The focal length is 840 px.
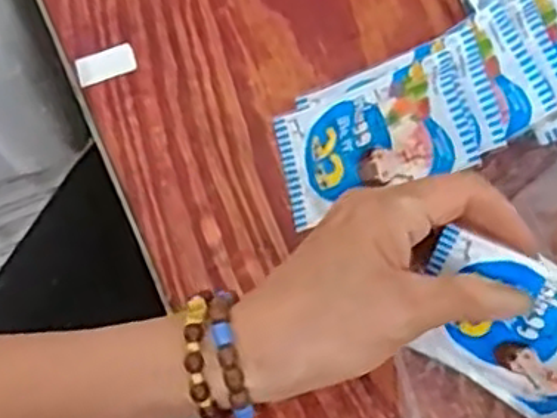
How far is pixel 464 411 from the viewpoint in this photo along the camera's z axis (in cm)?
40.9

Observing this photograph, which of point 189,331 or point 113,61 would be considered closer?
point 189,331

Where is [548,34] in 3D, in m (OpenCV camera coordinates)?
(0.135, -0.087, 0.412)

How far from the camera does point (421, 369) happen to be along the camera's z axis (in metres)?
0.416

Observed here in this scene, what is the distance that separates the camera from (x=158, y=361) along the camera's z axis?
33.2cm

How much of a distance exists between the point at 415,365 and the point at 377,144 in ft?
0.370

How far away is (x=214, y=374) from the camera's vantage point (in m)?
0.330

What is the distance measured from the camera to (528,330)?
35.8 cm

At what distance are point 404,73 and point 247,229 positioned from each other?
116 mm

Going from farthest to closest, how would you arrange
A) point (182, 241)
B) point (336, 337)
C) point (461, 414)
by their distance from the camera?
point (182, 241)
point (461, 414)
point (336, 337)

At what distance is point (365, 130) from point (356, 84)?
3.1 centimetres

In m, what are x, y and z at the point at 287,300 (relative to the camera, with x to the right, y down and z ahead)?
(0.004, 0.036, 0.336)

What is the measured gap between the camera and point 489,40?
418 mm

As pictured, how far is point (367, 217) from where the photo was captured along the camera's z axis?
0.334 meters

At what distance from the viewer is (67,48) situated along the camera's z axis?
485mm

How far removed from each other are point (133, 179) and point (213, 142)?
0.047m

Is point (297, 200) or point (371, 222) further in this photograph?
point (297, 200)

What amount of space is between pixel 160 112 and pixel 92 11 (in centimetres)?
7.7

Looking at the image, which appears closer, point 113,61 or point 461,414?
point 461,414

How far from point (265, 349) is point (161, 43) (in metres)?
0.219

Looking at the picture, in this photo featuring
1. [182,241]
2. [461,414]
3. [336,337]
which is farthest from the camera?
[182,241]

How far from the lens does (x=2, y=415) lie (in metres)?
0.329

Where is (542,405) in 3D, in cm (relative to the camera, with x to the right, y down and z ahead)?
(12.3, 9.1, 38.4)
